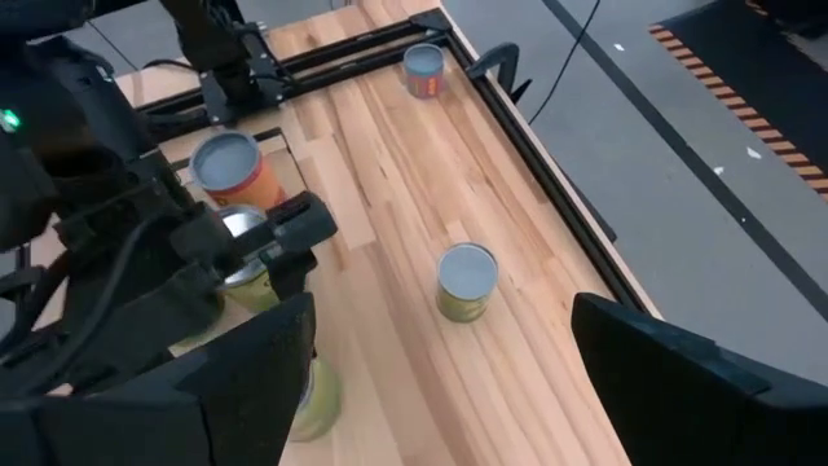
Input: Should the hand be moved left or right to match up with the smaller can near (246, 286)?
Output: Left
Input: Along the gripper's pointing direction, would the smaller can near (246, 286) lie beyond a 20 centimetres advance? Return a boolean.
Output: False
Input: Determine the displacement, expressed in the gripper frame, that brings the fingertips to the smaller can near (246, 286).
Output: Left 12.4 centimetres; down 8.0 centimetres; forward 16.3 centimetres
